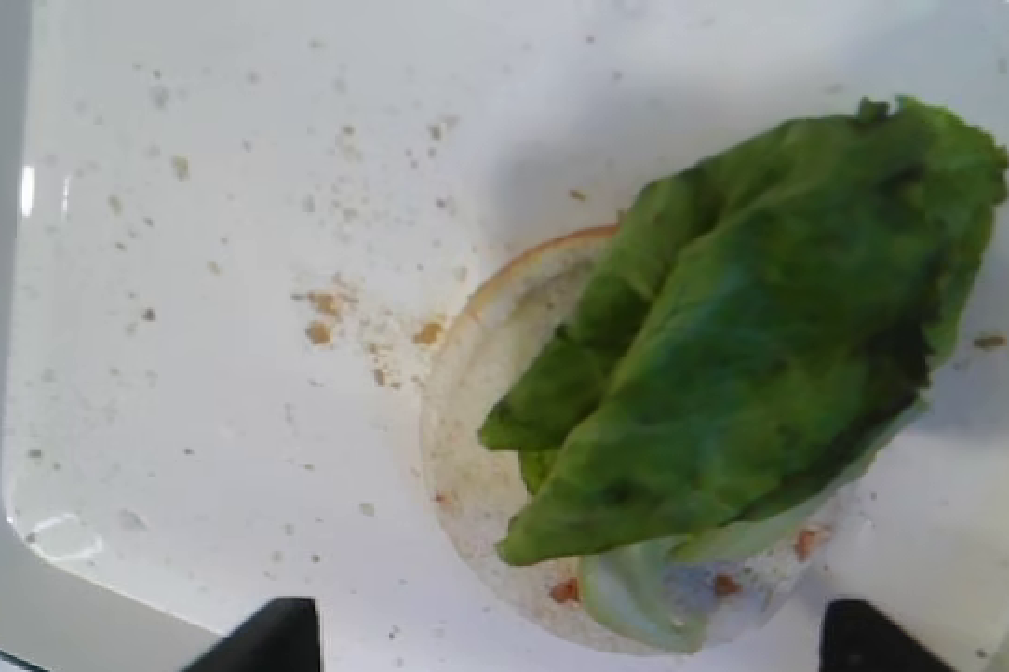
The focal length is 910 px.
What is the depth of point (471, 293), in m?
0.189
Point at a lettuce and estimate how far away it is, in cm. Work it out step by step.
Position in the image: (754, 356)
Edges: (579, 591), (918, 101)
Size in pixels = sqrt((918 - 579)^2 + (591 - 101)^2) = 596 px
Real size: about 10.4 cm
Depth = focal length * real size / size in pixels = 910 * 10.4 / 596 = 15.9 cm
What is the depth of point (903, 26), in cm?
15.7
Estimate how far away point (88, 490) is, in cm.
22.7
